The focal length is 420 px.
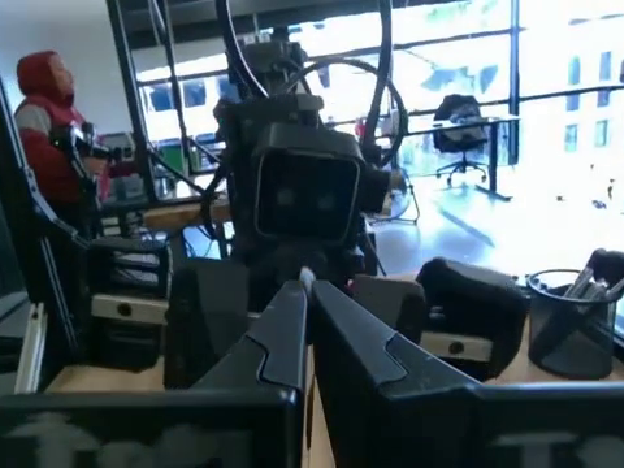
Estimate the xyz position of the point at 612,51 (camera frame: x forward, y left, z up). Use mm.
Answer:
(3962, -2650, 1617)

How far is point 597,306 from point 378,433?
51.6cm

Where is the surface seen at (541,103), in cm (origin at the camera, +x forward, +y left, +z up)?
(412.6, -212.7, 122.0)

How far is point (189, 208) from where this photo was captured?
64.59 inches

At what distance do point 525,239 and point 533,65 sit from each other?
6.266 feet

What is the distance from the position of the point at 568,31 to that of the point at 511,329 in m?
4.764

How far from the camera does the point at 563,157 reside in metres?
4.205

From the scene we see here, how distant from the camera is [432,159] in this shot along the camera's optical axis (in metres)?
4.323

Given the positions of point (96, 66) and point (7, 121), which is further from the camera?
point (96, 66)

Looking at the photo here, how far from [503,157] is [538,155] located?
31.2 cm

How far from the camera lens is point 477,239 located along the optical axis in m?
3.269

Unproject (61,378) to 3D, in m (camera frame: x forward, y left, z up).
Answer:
(0.579, 0.361, -0.209)

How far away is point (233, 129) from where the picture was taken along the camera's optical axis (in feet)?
0.770

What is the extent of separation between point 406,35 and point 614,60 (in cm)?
181.4

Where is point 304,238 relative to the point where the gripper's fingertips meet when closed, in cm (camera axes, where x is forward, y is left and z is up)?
(8.5, 0.4, 1.6)

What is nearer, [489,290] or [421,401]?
[421,401]

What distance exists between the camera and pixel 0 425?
32 millimetres

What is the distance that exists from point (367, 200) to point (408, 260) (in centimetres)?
290.5

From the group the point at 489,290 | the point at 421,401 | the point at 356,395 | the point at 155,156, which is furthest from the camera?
the point at 155,156

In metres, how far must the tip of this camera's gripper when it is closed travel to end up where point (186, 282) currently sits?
0.068

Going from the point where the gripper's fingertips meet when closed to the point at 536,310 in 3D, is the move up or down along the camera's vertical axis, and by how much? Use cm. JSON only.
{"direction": "down", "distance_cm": 7.2}

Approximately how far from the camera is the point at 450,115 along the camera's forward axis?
4.210m

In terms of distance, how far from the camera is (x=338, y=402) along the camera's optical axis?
0.081 meters

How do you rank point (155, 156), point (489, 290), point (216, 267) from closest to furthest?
1. point (216, 267)
2. point (489, 290)
3. point (155, 156)

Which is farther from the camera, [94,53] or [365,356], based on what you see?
[94,53]

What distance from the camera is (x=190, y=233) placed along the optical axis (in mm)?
1778

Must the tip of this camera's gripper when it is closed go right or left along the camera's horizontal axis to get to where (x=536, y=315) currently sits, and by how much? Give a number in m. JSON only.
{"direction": "right", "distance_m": 0.263}
